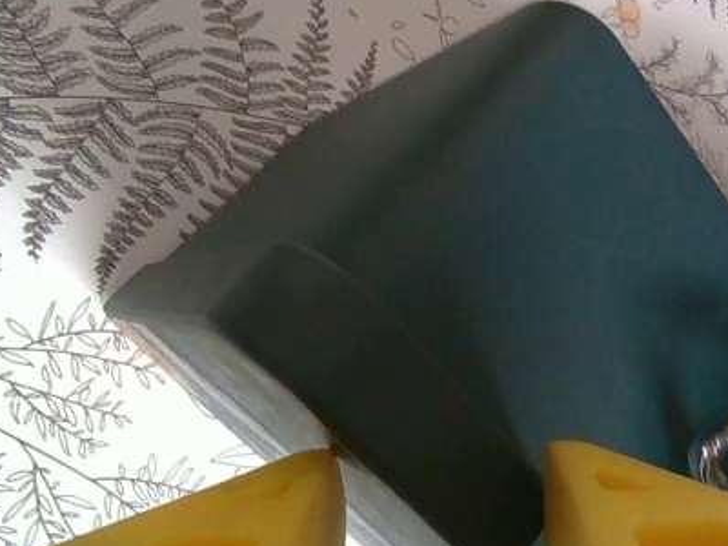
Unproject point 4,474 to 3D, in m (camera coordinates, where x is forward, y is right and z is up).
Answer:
(0.187, -0.088, -0.049)

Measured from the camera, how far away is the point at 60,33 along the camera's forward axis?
0.622 ft

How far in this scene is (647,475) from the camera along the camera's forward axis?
0.080 metres

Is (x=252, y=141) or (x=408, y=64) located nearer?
(x=252, y=141)

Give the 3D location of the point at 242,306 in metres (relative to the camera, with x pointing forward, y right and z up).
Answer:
(0.083, -0.014, -0.004)

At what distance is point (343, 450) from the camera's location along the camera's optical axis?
88 mm

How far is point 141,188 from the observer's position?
0.199 meters

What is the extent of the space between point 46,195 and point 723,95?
0.877 ft

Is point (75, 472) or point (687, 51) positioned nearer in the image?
point (75, 472)

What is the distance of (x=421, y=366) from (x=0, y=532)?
14.8 centimetres

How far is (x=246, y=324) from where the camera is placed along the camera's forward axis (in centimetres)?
8.2

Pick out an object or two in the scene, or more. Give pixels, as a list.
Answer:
- box (570, 202)

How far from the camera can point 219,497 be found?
3.19 inches

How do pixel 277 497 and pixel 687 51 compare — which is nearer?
pixel 277 497

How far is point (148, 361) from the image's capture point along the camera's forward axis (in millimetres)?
199

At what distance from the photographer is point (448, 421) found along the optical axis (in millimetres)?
87

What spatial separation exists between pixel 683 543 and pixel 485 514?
0.080 ft

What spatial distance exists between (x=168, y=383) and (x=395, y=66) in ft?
0.392
